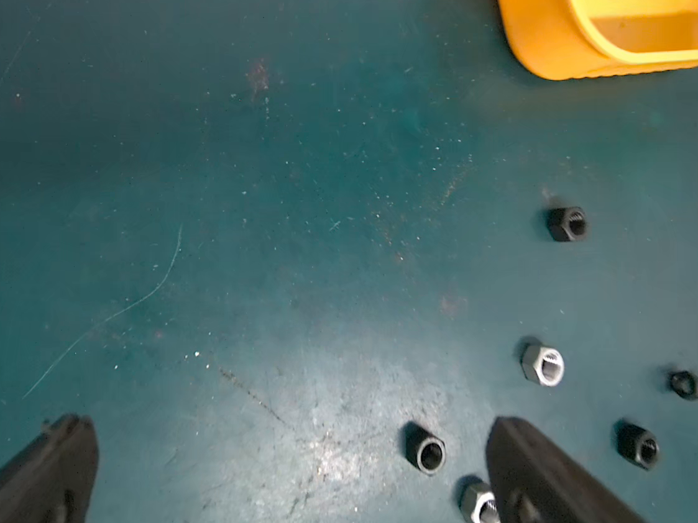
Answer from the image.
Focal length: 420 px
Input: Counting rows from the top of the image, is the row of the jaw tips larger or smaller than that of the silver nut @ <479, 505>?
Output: The row number is smaller for the jaw tips.
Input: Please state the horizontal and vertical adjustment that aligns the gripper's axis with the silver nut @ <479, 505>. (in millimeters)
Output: Aligning the claw with the silver nut @ <479, 505> in the gripper's own frame takes 116 millimeters to the right and 185 millimeters down.
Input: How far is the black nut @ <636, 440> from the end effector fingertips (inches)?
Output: Looks like 13.3 inches.
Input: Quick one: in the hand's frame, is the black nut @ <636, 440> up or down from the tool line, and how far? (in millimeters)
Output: The up/down offset of the black nut @ <636, 440> from the tool axis, in gripper coordinates, is 188 millimeters down.
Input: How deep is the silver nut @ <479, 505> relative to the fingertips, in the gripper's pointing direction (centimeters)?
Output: 9.0 centimeters.
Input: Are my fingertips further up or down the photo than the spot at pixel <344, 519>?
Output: In the photo, the fingertips appear further up.
